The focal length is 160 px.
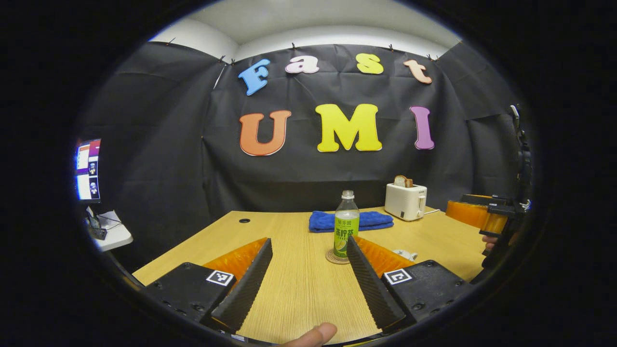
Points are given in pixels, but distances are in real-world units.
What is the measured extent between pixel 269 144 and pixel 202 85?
2.322 feet

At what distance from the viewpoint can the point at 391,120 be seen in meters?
0.711

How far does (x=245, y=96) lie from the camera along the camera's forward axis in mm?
782

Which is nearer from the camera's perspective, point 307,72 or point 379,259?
point 379,259

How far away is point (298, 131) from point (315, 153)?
0.518ft

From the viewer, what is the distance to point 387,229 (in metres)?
0.486

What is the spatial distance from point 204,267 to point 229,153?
2.660 ft

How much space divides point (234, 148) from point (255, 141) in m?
0.128

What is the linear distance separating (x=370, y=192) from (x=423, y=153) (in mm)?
426

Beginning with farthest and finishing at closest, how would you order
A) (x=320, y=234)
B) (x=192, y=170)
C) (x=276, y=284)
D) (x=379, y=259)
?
1. (x=192, y=170)
2. (x=320, y=234)
3. (x=276, y=284)
4. (x=379, y=259)

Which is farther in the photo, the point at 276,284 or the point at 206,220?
the point at 206,220

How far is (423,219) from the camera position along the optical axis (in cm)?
50.8

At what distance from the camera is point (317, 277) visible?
0.266 m

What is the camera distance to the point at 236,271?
0.078 metres

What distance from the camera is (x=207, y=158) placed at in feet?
2.462

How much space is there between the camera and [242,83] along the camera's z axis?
0.782 meters

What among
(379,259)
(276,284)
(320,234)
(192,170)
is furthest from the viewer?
(192,170)

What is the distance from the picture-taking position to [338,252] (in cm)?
32.8

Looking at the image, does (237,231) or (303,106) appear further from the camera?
(303,106)

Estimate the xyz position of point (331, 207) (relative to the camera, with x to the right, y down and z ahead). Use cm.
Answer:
(11.4, 17.9, 76.4)

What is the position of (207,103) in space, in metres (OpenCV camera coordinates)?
(-0.659, -0.539, 0.740)

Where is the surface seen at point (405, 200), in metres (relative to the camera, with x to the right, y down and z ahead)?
(0.393, 0.112, 0.536)

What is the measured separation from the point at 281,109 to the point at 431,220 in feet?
3.166
